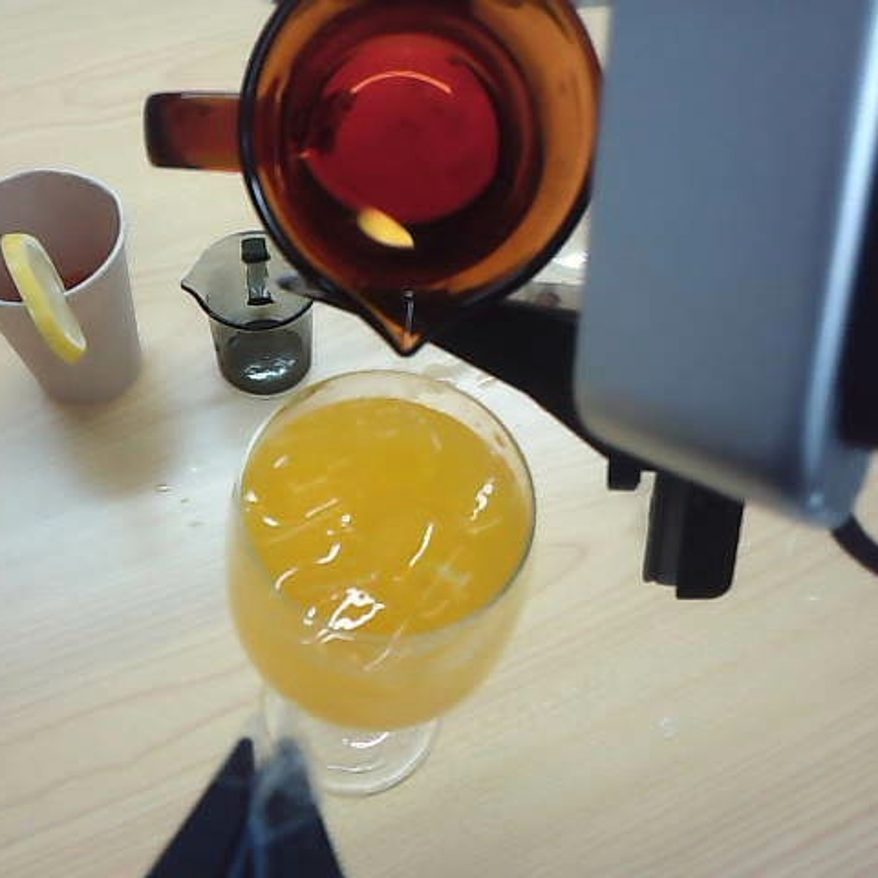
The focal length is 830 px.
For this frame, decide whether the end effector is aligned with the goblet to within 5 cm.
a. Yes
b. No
a
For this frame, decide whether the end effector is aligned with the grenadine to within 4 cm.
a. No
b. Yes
a
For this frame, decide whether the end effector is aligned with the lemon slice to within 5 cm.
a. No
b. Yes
a
